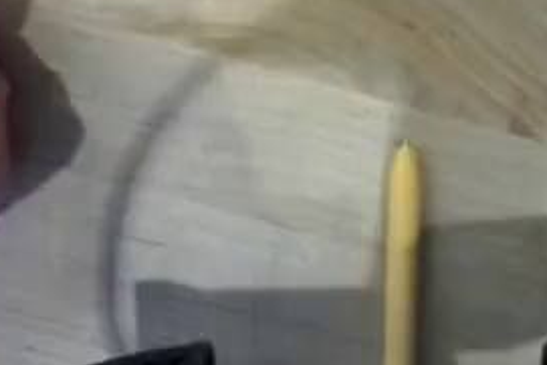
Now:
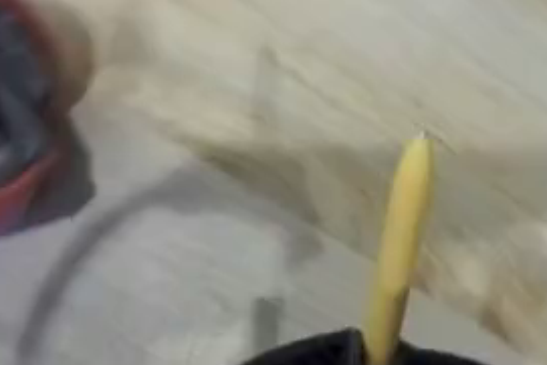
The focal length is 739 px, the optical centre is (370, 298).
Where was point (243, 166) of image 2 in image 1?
[244, 38]
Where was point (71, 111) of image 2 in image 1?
[23, 32]
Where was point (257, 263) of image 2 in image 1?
[299, 158]
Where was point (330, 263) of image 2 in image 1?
[391, 132]
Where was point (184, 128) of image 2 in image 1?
[157, 11]
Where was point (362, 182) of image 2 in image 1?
[404, 10]
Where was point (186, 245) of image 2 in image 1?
[207, 160]
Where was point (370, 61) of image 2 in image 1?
out of view
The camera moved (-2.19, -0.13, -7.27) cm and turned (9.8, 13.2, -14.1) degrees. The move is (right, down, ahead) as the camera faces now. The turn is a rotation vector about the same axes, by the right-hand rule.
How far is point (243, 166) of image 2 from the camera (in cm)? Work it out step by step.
Match in image 1: (244, 38)
Lens distortion: small
Without the rotation = (244, 38) rotated by (-9.8, -13.2, 14.1) degrees = (125, 118)
Shift in x = 125 - 243 = -118 px
Pixels from centre = 125 - 370 = -245 px
Depth = (focal length * move right - pixels from centre * move ahead) / shift = (739 * (-2.19) - (-245) * (-7.27)) / (-118) = (-1618.41 - 1781.15) / (-118) = -3399.56 / (-118) = 28.8 cm
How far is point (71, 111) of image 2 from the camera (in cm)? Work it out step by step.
Match in image 1: (23, 32)
Lens distortion: small
Without the rotation = (23, 32) rotated by (-9.8, -13.2, 14.1) degrees = (-112, 39)
Shift in x = -112 - 71 = -183 px
Pixels from centre = -112 - 370 = -482 px
Depth = (focal length * move right - pixels from centre * move ahead) / shift = (739 * (-2.19) - (-482) * (-7.27)) / (-183) = (-1618.41 - 3504.14) / (-183) = -5122.55 / (-183) = 28.0 cm
